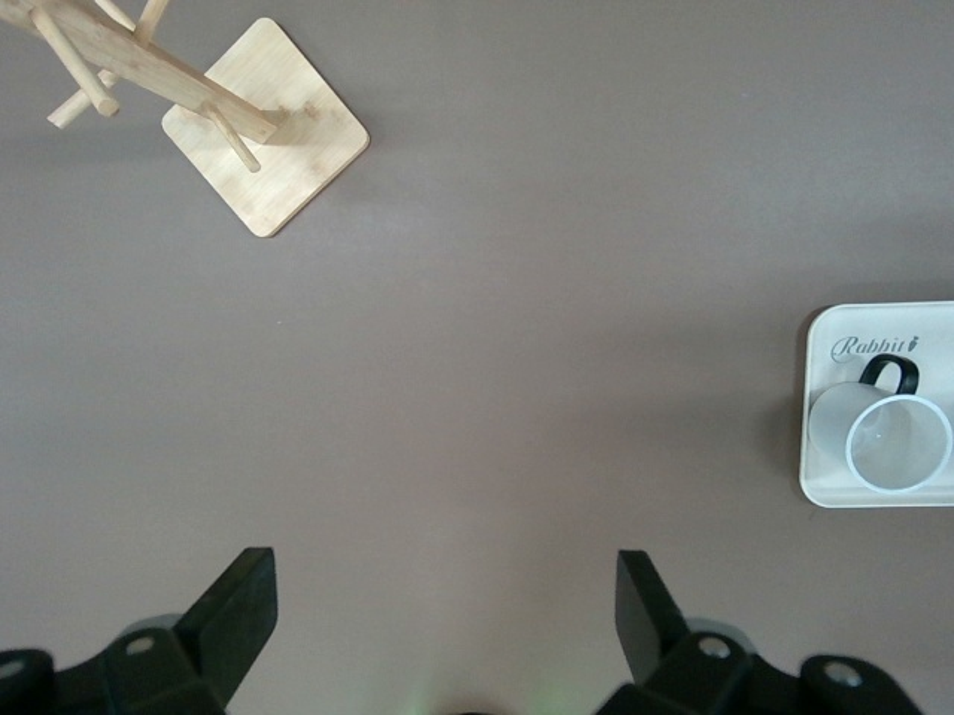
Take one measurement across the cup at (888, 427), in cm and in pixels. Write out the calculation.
Actual size ≈ 9.4 cm
Edge pixels: (841, 461), (926, 401)
Size in pixels = √((926 - 841)² + (461 - 401)²) = 104 px
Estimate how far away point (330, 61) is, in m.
0.586
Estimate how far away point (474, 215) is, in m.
0.604
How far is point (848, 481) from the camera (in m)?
0.621
